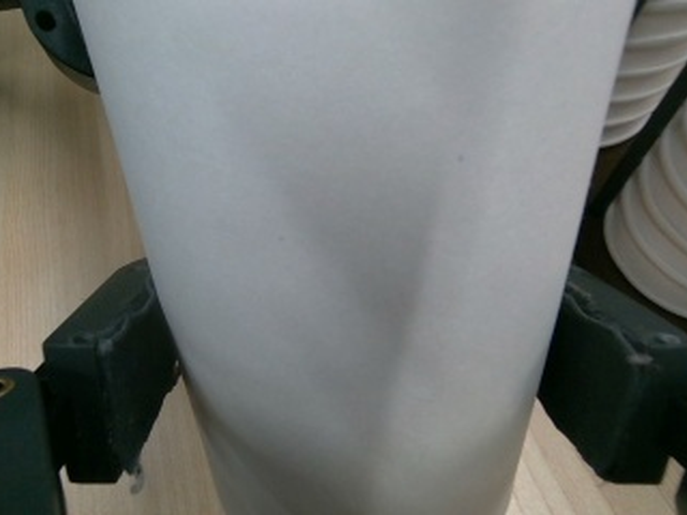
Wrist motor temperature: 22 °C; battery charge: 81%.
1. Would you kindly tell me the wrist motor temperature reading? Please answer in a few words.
22 °C
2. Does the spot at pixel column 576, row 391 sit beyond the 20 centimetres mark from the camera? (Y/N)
N
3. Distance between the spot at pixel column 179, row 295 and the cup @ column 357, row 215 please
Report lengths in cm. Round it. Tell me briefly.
It comes to 3 centimetres.
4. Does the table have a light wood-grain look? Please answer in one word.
Yes
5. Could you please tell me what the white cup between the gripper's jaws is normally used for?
It is normally used for holding a drink.
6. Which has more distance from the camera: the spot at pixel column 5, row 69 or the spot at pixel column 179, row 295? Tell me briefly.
The spot at pixel column 5, row 69.
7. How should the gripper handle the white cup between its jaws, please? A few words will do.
Squeeze gently to avoid crushing it.
